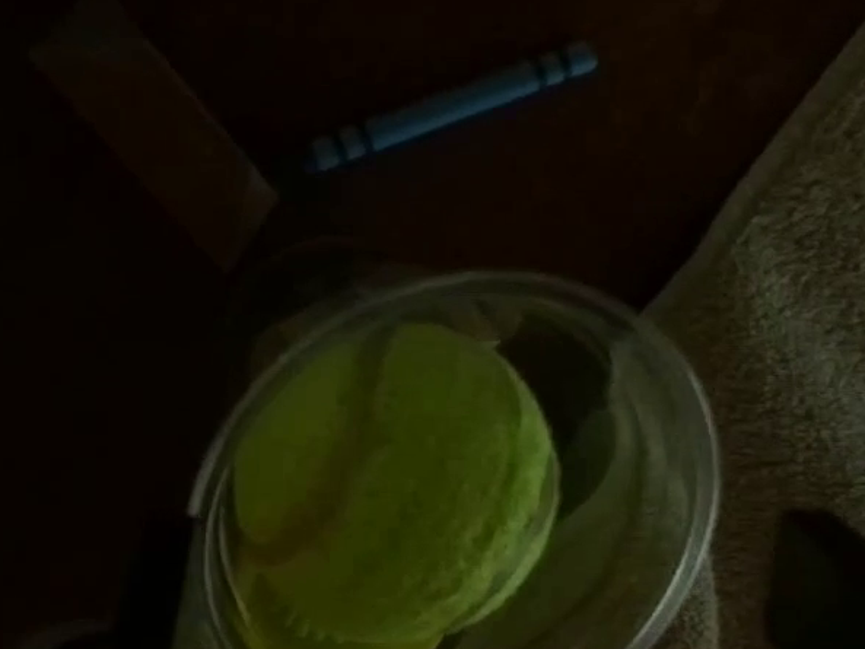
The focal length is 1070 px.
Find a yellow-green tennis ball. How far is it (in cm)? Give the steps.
Position in the image: (393, 473)
Opposite edges: (393, 325), (393, 643)
Size in the image = 643 - 325 = 318 px
True size ≈ 5.8 cm
Depth = focal length · true size / size in the image = 1070 · 5.8 / 318 = 19.5 cm
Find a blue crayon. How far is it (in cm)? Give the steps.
Position in the image: (451, 110)
Opposite edges: (302, 164), (594, 53)
Size in the image = √((594 - 302)² + (164 - 53)²) = 312 px
True size ≈ 7.7 cm
Depth = focal length · true size / size in the image = 1070 · 7.7 / 312 = 26.4 cm
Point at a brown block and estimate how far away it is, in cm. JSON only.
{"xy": [159, 129], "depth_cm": 23.4}
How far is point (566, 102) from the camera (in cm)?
27.1
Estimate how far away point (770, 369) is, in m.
0.302
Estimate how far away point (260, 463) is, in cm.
19.2
